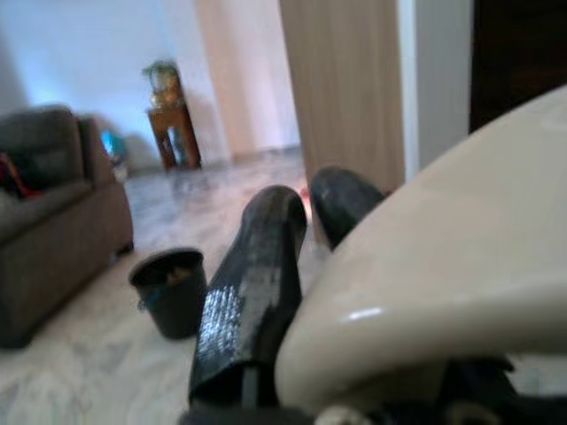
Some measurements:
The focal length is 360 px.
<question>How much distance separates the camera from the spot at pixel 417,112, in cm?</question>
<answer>About 107.4 cm</answer>
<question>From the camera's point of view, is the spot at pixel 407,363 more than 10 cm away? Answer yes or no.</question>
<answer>No</answer>
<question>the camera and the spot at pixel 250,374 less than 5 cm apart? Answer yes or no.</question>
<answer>No</answer>
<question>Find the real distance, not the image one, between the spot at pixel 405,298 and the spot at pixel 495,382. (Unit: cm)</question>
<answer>About 2.7 cm</answer>
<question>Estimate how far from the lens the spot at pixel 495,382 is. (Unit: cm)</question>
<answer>About 7.1 cm</answer>
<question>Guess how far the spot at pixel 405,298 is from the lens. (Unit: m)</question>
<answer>About 0.066 m</answer>
